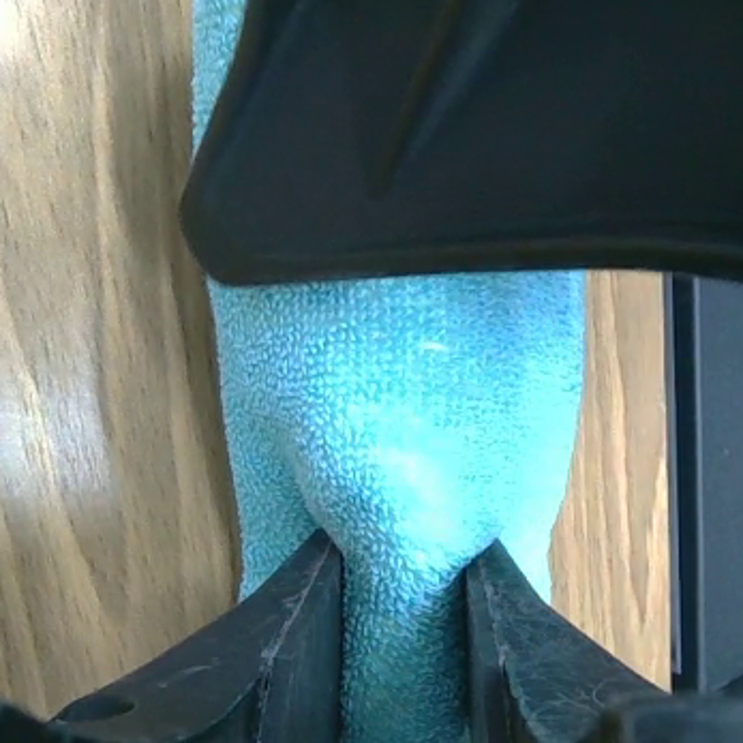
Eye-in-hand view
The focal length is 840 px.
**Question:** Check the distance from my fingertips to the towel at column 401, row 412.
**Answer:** 43 mm

